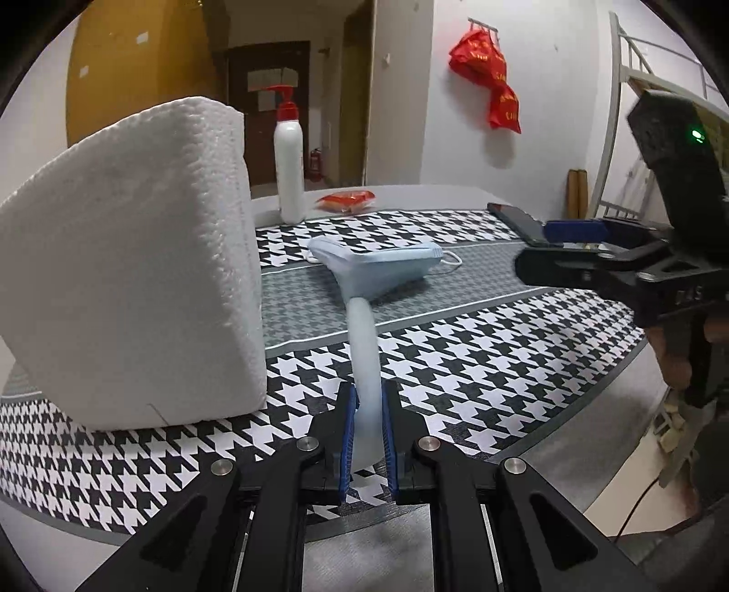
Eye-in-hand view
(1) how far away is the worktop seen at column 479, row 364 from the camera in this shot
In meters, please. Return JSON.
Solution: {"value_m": 0.193}
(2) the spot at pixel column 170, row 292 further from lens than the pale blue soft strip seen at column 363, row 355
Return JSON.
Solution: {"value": false}
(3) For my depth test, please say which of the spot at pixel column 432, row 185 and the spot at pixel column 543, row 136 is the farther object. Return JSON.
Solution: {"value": "spot at pixel column 543, row 136"}
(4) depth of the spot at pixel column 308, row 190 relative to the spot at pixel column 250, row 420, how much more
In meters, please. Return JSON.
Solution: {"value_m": 2.884}
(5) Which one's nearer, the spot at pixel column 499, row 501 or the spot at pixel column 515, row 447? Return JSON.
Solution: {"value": "spot at pixel column 499, row 501"}
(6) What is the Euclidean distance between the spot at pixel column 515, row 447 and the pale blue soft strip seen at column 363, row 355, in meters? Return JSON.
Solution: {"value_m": 0.111}
